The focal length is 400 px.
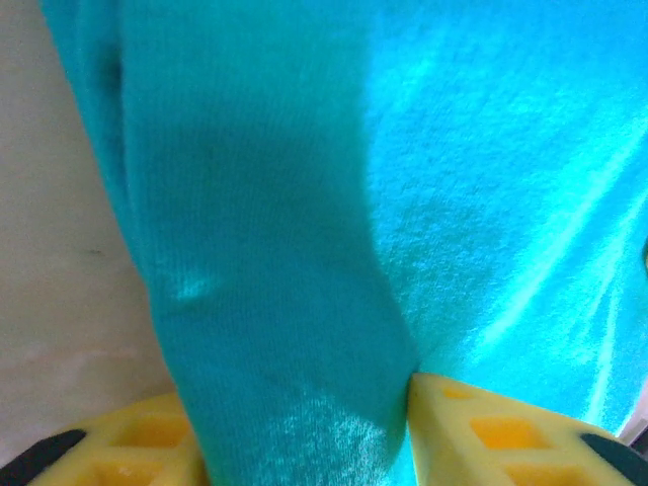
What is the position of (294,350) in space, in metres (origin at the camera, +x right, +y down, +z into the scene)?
(-0.005, 0.018, 0.067)

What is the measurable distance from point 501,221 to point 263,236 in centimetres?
7.1

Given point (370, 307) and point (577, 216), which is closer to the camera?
point (370, 307)

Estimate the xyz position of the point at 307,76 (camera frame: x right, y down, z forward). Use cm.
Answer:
(-0.3, -2.7, 6.4)

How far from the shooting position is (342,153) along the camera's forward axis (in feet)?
0.24

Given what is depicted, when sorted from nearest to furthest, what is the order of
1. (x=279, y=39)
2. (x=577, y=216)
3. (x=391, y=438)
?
(x=279, y=39) → (x=391, y=438) → (x=577, y=216)

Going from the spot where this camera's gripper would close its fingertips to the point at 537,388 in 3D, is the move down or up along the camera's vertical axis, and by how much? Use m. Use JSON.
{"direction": "down", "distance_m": 0.026}

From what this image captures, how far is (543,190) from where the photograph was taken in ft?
0.38

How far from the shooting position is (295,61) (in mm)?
63

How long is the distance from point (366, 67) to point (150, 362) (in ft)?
0.23

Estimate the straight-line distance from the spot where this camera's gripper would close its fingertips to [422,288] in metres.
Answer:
0.03

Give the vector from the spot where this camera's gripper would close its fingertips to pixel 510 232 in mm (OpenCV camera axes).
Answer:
(51, -33, 16)

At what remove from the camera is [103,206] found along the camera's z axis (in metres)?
0.07

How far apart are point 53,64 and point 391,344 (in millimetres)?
77

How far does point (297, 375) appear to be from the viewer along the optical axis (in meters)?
0.07

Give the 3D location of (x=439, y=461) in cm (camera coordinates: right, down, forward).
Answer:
(2.1, 3.9, 7.0)

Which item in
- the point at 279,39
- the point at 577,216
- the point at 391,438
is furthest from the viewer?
the point at 577,216

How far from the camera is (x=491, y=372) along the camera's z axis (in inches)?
5.09

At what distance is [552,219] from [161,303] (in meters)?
0.12

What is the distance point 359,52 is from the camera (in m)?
0.07

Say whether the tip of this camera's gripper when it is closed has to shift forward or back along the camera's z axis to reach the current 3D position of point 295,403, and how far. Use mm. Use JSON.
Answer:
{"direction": "back", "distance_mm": 30}

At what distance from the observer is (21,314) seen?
2.51 inches

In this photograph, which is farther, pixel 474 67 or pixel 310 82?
pixel 474 67

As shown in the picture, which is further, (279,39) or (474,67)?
(474,67)

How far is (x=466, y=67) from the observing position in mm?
84

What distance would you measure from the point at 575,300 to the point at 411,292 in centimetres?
9.0
